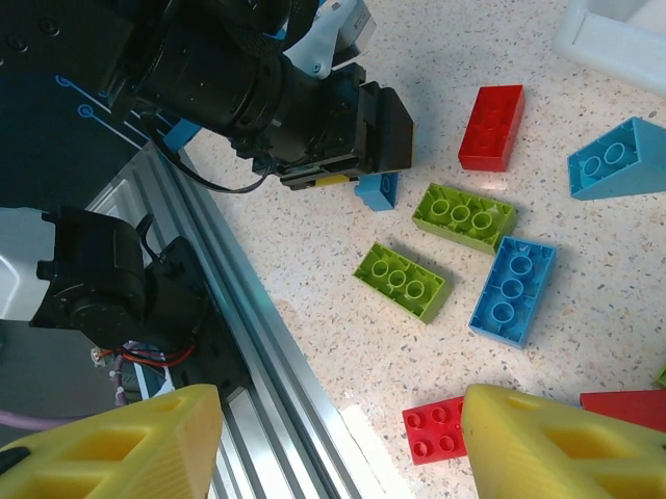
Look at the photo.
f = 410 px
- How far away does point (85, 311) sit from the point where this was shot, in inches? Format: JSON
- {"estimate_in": 10.9}
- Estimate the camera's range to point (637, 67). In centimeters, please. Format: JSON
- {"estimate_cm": 25.0}
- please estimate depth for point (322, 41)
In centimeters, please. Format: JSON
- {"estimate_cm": 25.7}
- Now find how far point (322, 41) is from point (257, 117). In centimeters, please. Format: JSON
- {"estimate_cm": 8.0}
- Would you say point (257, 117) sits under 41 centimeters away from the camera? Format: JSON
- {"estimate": true}
